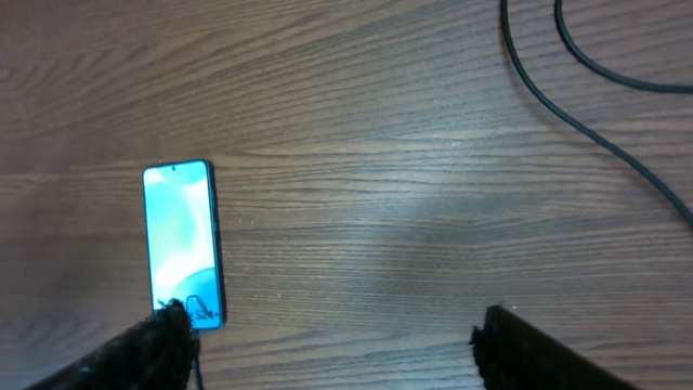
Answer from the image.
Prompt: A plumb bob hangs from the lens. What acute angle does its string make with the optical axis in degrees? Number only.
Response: 13

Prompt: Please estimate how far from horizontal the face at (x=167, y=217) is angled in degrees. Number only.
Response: 2

